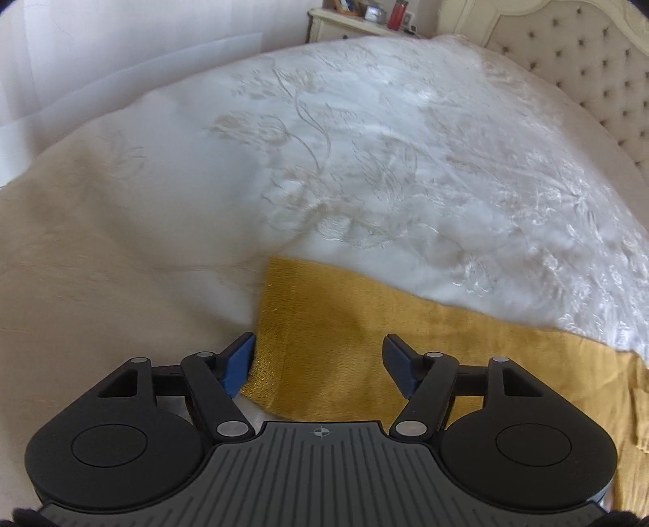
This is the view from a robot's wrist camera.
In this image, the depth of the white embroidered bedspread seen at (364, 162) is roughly 233 millimeters.
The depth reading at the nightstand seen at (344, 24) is 1028 millimeters.
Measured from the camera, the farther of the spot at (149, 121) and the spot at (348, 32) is the spot at (348, 32).
